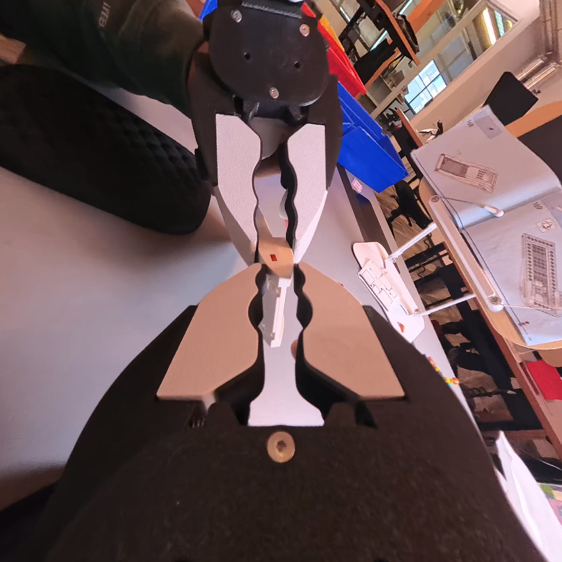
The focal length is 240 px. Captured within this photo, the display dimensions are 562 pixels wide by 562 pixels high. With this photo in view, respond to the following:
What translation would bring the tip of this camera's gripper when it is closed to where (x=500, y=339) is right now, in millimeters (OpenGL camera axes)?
(1169, -319, -1108)

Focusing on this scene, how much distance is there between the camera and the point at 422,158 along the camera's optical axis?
1.463 ft

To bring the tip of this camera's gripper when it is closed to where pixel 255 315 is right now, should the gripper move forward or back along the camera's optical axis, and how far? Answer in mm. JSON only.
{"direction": "back", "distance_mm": 47}

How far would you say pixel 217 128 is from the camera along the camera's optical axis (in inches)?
5.43

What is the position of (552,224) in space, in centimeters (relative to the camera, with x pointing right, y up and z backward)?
(37.9, 7.9, -32.9)

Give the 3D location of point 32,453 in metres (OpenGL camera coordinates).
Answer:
(-0.133, -0.093, -0.127)

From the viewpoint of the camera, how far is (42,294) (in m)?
0.157

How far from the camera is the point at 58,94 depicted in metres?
0.206

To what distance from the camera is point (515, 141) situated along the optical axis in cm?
37.0

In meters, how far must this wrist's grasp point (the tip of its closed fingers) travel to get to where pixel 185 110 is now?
0.176

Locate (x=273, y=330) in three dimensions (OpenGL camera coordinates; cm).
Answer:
(-0.5, -3.2, -15.1)

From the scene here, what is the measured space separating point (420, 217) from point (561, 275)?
2395 millimetres

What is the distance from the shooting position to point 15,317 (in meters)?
0.145

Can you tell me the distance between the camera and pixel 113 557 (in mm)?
37

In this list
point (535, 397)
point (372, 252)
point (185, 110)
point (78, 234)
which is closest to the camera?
point (78, 234)

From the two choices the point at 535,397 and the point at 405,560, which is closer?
the point at 405,560

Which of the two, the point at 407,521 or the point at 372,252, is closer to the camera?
the point at 407,521

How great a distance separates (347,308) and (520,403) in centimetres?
179.9

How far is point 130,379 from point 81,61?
0.305m

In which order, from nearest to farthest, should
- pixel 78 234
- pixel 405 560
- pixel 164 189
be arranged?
pixel 405 560 < pixel 78 234 < pixel 164 189

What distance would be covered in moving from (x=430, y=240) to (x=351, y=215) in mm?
3608

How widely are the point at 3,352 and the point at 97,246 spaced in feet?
0.292

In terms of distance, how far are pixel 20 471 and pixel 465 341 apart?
2696 millimetres

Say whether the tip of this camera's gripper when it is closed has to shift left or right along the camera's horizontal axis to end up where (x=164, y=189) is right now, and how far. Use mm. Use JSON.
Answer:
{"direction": "left", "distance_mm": 114}

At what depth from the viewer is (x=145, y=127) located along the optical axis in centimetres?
25.1

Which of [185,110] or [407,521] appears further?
[185,110]

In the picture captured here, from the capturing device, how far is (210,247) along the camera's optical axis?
262mm
